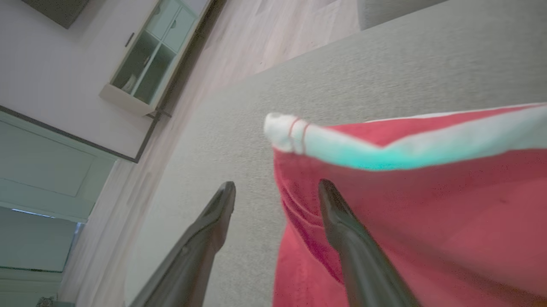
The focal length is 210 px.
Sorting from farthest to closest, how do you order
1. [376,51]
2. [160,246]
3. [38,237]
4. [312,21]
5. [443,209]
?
[38,237], [312,21], [160,246], [376,51], [443,209]

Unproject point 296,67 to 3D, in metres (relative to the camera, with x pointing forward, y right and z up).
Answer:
(0.286, 0.031, 0.141)

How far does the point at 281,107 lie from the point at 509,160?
0.695 ft

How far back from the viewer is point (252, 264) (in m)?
0.20

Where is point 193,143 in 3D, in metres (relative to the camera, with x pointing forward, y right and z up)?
(0.441, -0.168, 0.057)

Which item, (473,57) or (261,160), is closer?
(473,57)

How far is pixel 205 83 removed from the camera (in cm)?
167.4

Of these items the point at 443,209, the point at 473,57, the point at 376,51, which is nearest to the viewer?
the point at 443,209

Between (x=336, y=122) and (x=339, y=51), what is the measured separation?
0.10 metres

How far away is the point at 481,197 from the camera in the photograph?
10.6 centimetres

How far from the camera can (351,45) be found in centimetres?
23.0

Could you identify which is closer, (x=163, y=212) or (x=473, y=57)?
(x=473, y=57)

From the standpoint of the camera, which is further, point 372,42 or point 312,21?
point 312,21

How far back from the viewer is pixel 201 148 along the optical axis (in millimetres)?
395

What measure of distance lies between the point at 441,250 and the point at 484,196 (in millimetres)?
36

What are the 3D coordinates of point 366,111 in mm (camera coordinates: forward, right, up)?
(175, 77, 49)

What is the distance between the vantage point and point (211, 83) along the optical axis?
5.216 feet

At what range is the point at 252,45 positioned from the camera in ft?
4.44

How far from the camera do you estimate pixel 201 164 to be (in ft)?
1.21

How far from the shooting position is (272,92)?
0.30 m

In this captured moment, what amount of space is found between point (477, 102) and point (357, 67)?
112 millimetres

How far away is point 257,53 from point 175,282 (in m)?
1.42

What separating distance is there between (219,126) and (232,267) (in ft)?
0.82
